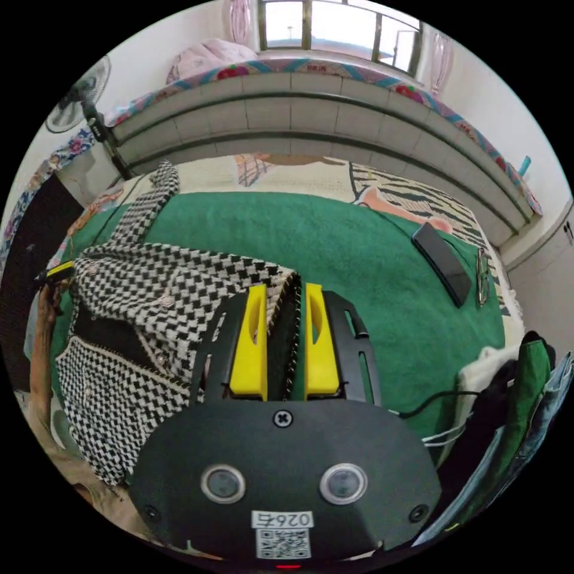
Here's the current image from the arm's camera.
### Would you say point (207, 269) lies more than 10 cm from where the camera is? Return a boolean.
true

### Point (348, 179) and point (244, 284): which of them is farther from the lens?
I'd go with point (348, 179).

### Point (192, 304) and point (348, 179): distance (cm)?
Just about 48.7 cm.

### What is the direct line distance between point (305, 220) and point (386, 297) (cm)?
The distance is about 20.6 cm.

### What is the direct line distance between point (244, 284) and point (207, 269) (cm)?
~7.5 cm

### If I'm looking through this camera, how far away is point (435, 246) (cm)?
The depth is 28.1 cm.

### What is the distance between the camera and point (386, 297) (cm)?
26.3 cm from the camera.

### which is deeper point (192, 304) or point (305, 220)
Point (305, 220) is more distant.

